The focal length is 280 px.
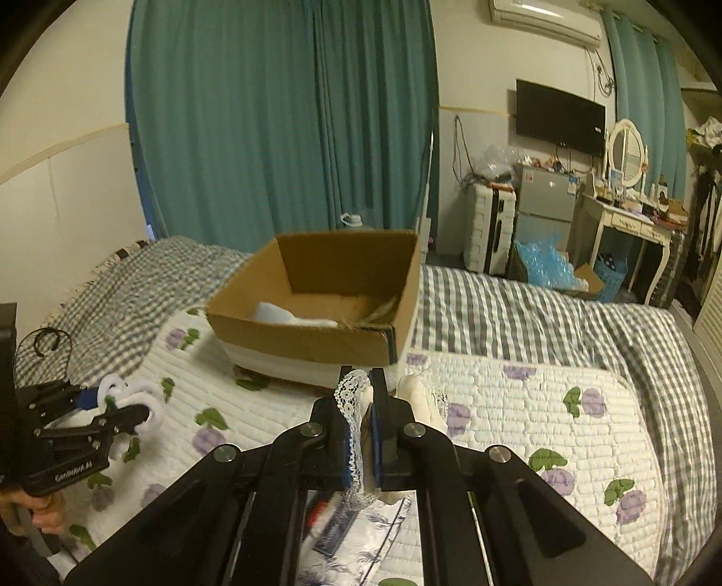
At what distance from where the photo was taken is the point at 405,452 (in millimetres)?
69

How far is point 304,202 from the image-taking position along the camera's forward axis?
1912mm

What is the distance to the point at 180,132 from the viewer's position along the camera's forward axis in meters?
0.841

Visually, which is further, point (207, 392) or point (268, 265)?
point (268, 265)

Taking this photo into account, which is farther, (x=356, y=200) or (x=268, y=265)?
(x=356, y=200)

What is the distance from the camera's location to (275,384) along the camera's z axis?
0.327 m

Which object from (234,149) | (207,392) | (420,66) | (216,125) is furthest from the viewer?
(420,66)

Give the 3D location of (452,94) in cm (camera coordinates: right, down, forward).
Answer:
(65.0, -147.5, 148.9)

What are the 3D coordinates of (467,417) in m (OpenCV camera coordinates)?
(0.116, 0.125, 0.268)

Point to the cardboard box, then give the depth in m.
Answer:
[316, 334], 0.241 m

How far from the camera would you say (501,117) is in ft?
4.739

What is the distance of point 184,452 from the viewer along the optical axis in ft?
0.810

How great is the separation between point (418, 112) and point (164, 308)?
205.4 centimetres

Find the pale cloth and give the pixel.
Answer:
(357, 406)

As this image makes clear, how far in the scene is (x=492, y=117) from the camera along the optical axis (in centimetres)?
147.1

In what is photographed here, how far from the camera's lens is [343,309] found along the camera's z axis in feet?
1.375

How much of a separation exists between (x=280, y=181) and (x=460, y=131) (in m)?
1.300

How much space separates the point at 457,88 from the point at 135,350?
2214mm

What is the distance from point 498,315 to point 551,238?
1501 millimetres
